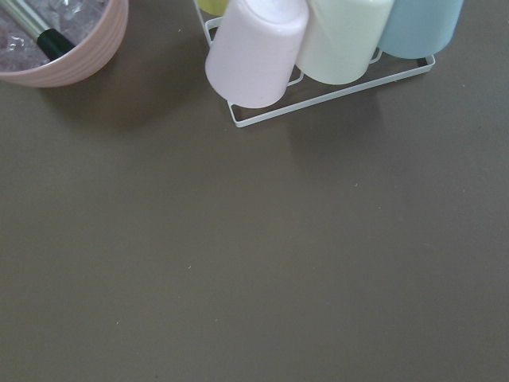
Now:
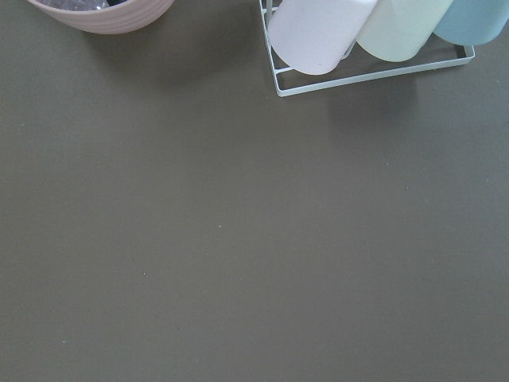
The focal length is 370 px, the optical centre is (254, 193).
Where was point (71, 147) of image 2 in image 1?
[35, 203]
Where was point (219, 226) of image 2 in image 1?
[188, 268]
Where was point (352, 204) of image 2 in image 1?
[323, 232]
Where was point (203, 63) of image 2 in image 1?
[159, 102]
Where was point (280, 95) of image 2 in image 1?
[238, 126]
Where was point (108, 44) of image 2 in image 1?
[63, 95]
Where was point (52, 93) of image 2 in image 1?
[12, 150]
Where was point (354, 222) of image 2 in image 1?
[326, 250]
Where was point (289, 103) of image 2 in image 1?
[248, 133]
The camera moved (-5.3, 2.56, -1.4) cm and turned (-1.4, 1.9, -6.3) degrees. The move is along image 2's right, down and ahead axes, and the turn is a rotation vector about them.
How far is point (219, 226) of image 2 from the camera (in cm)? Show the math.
Same point in image 1: (188, 268)
Lens distortion: small
Without the rotation = (188, 268) rotated by (1.4, -1.9, 6.3) degrees = (168, 251)
Parallax in x = 168 - 219 = -51 px
Pixels from centre = 168 - 254 = -86 px
Depth = (focal length * move right - pixels from centre * move ahead) / parallax = (370 * (-5.3) - (-86) * (-1.4)) / (-51) = (-1961 - 120.4) / (-51) = -2081.4 / (-51) = 40.8 cm
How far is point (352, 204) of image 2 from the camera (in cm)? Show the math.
Same point in image 1: (323, 232)
Lens distortion: small
Without the rotation = (323, 232) rotated by (1.4, -1.9, 6.3) degrees = (306, 229)
Parallax in x = 306 - 352 = -46 px
Pixels from centre = 306 - 254 = 52 px
Depth = (focal length * move right - pixels from centre * move ahead) / parallax = (370 * (-5.3) - 52 * (-1.4)) / (-46) = (-1961 - (-72.8)) / (-46) = -1888.2 / (-46) = 41.0 cm
